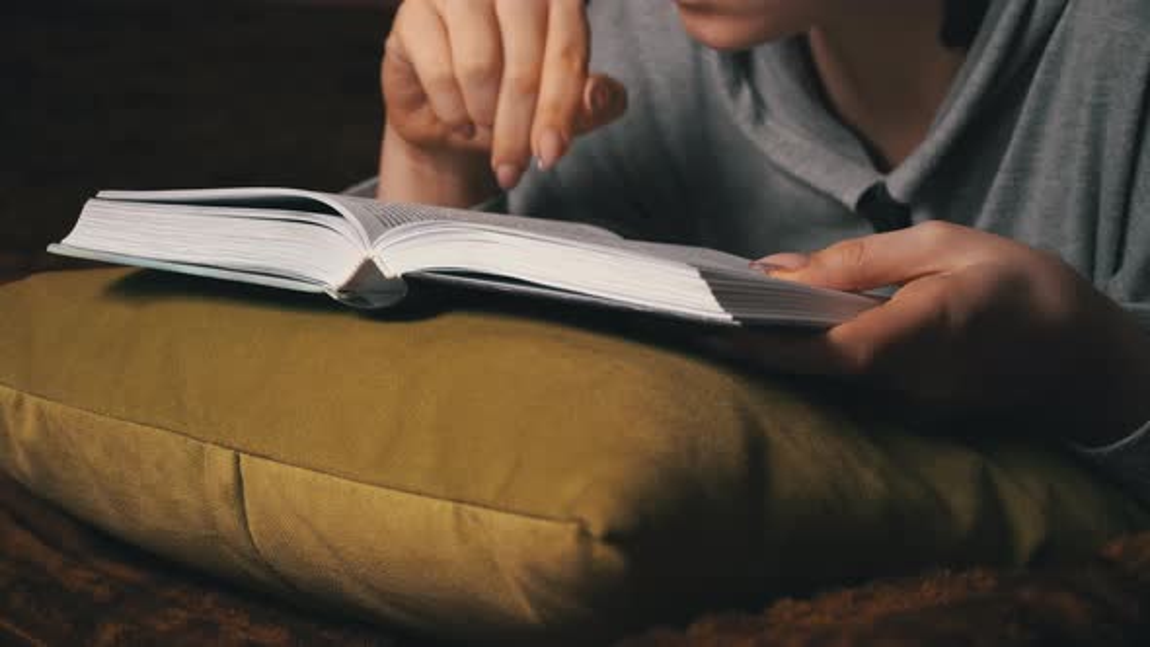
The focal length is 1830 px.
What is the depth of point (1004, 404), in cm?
66.8
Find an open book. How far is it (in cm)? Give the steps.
Pixel: (435, 254)
Endpoints: (84, 219), (874, 301)
Size in pixels = √((874 - 84)² + (301 - 219)²) = 794 px
Physical size ≈ 27.0 cm
Distance = focal length · physical size / size in pixels = 1830 · 27.0 / 794 = 62.2 cm
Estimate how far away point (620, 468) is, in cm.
53.5
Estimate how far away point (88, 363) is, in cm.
66.9
